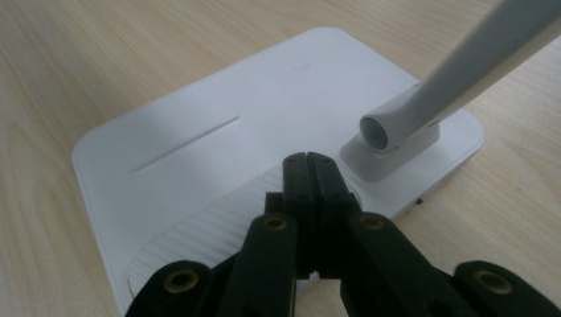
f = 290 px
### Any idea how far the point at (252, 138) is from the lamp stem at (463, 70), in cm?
9.2 cm.

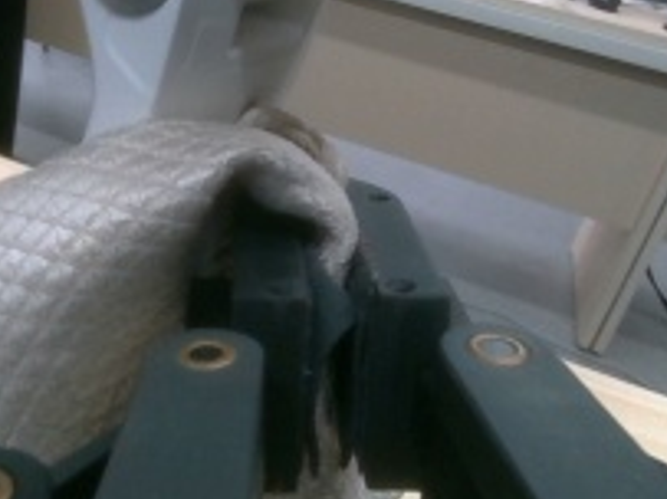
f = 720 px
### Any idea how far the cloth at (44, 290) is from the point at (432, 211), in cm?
226.5 cm.

